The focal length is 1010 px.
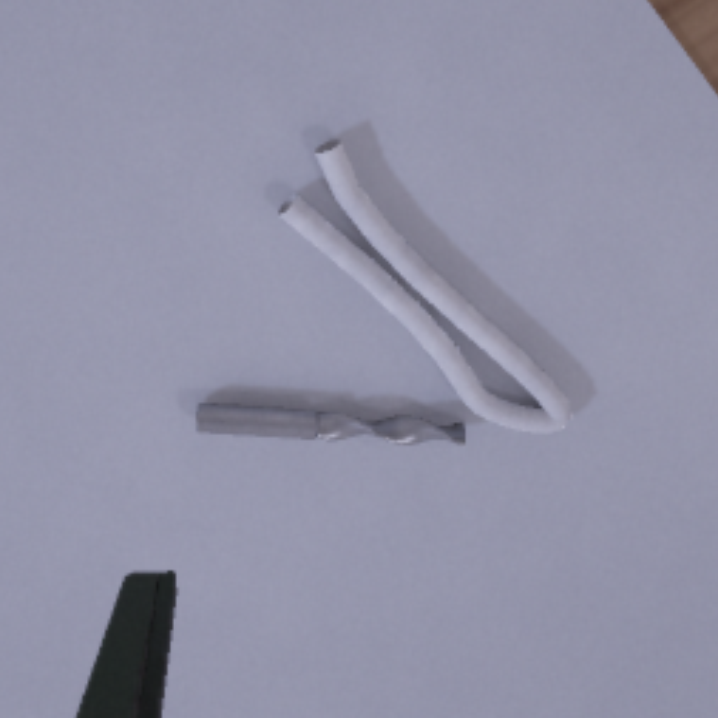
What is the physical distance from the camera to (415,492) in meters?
0.274

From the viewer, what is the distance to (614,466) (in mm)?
274

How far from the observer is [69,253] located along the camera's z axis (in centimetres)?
23.2

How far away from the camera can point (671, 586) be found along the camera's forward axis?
0.297m

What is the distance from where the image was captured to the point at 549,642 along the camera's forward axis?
0.305m
